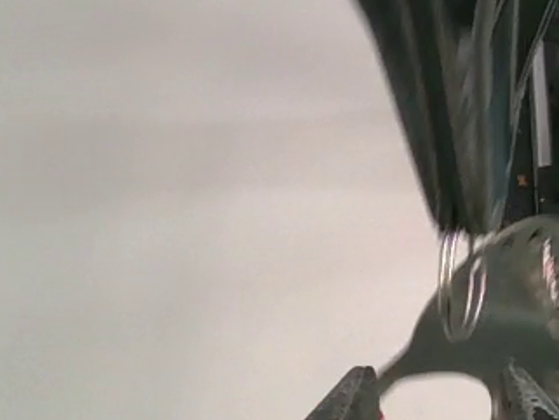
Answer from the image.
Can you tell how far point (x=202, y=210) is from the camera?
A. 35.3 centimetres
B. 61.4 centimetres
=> B. 61.4 centimetres
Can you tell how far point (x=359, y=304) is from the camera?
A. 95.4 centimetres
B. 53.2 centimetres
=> B. 53.2 centimetres
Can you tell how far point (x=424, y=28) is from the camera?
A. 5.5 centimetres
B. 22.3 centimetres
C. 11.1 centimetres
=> C. 11.1 centimetres
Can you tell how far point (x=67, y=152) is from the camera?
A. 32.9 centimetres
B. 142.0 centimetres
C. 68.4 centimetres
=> C. 68.4 centimetres
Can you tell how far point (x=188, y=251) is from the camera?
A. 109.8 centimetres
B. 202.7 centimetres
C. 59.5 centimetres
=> C. 59.5 centimetres
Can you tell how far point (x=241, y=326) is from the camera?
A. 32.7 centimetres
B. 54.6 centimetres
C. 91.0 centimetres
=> B. 54.6 centimetres
